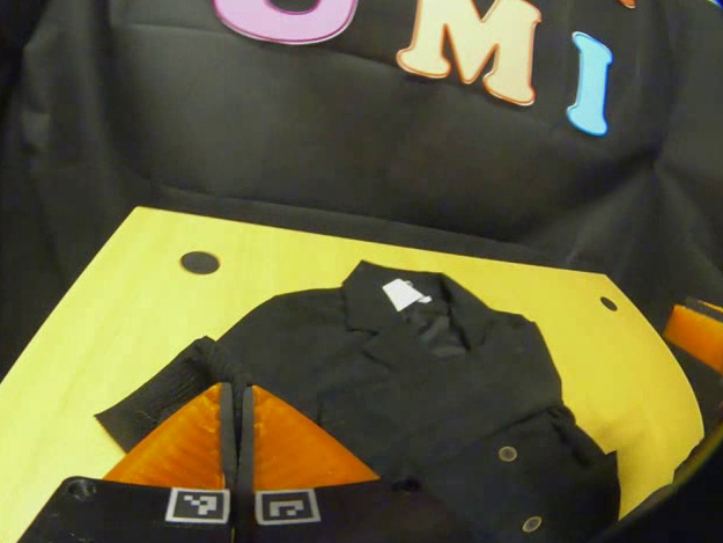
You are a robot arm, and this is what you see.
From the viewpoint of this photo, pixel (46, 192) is 517 millimeters away.
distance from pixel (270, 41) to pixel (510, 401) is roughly 701 millimeters
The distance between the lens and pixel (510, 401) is 350 millimeters.
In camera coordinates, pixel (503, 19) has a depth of 551 millimeters.
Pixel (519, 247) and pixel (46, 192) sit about 1109 millimeters from each other.
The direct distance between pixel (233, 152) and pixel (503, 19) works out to 668 millimeters.
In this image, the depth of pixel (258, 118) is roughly 603 millimeters.
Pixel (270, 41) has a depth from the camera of 512 millimeters.
